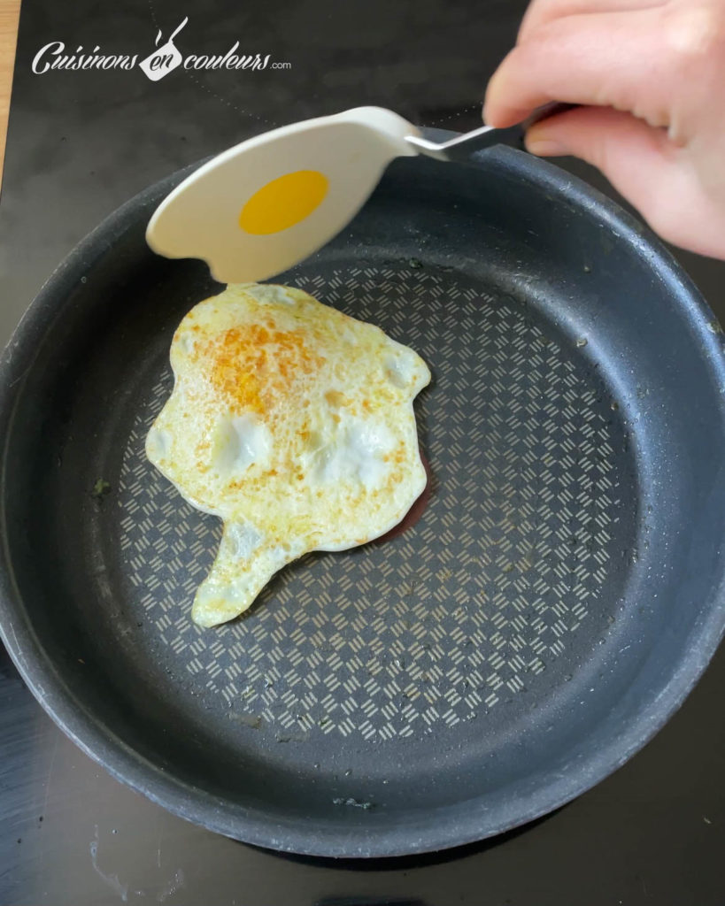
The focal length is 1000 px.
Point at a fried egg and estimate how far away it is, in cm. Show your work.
Location: (284, 433)
Endpoints: (243, 610), (301, 292)
Apparent size = sqrt((301 - 243)^2 + (610 - 292)^2) = 323 px
True size ≈ 12.2 cm
Distance from the camera = focal length * true size / apparent size = 1000 * 12.2 / 323 = 37.8 cm
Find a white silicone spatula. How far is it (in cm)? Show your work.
Location: (291, 188)
Endpoints: (153, 247), (551, 105)
Apparent size = sqrt((551 - 153)^2 + (247 - 105)^2) = 423 px
True size ≈ 15.1 cm
Distance from the camera = focal length * true size / apparent size = 1000 * 15.1 / 423 = 35.7 cm
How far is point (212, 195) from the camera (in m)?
0.345
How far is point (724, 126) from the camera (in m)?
0.277
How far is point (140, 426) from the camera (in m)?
0.404
